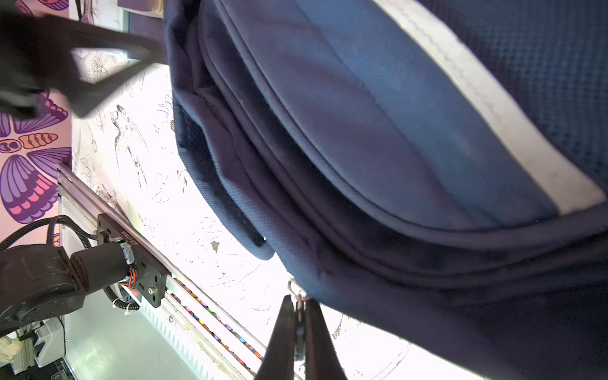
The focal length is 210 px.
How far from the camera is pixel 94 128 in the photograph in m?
0.386

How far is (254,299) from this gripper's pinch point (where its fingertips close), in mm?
178

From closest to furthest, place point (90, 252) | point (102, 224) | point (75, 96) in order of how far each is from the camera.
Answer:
point (75, 96)
point (90, 252)
point (102, 224)

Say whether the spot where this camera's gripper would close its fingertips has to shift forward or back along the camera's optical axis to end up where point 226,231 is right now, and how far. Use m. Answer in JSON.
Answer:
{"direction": "forward", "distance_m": 0.162}

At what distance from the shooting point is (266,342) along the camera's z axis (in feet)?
0.812

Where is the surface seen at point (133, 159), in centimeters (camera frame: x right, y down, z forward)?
(-26.1, -3.7, 33.7)

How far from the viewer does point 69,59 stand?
0.487ft

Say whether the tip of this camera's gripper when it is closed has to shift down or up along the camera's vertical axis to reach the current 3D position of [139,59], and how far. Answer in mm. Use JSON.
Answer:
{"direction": "up", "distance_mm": 137}

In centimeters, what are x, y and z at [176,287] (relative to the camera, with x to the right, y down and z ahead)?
(-18.3, 14.4, 32.1)

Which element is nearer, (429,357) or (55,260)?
(429,357)

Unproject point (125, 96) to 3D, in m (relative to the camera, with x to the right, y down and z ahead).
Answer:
(-0.263, -0.127, 0.326)

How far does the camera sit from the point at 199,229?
0.280 m

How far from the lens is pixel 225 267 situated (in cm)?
26.5

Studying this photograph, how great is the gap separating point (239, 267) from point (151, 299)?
203 millimetres

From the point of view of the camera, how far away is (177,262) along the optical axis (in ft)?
1.027

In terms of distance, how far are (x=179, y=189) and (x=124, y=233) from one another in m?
0.174

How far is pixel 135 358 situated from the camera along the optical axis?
415mm

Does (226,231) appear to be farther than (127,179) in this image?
No

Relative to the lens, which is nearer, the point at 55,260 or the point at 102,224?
the point at 55,260

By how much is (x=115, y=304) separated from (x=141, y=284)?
0.107 meters

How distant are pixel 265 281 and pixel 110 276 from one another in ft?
0.875

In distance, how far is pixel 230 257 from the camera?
0.852 feet

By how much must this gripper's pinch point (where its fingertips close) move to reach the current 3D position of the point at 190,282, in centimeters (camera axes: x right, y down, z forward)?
(-15.2, 7.9, 21.0)

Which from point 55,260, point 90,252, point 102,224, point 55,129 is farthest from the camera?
point 55,129

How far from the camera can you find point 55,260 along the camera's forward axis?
11.13 inches

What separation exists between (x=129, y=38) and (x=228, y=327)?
30.1 centimetres

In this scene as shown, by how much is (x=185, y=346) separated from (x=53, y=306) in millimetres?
169
